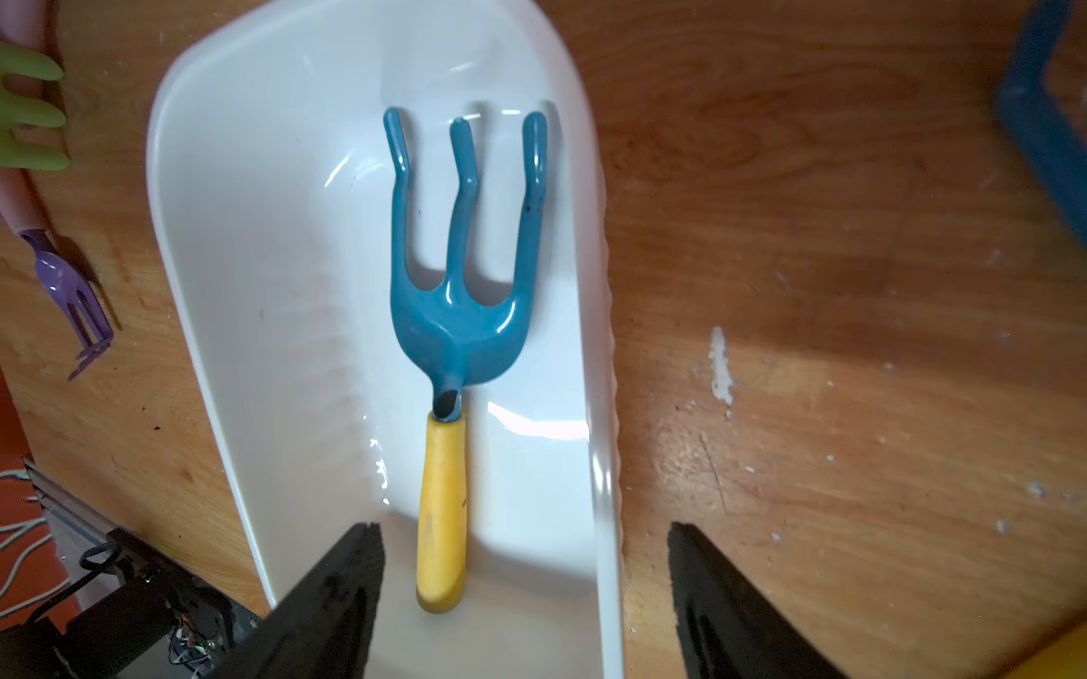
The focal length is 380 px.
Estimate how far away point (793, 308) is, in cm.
12.6
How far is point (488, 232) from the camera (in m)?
0.158
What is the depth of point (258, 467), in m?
0.171
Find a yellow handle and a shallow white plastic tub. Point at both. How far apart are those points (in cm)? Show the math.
Yellow handle: pixel (443, 503), depth ~ 17.6 cm
Shallow white plastic tub: pixel (269, 166), depth ~ 16.3 cm
Difference across the image ~ 15.7 cm
Depth difference = 17.6 - 16.3 = 1.3 cm
Distance = sqrt(difference across the image**2 + depth difference**2) = sqrt(15.7**2 + 1.3**2) = 15.8 cm
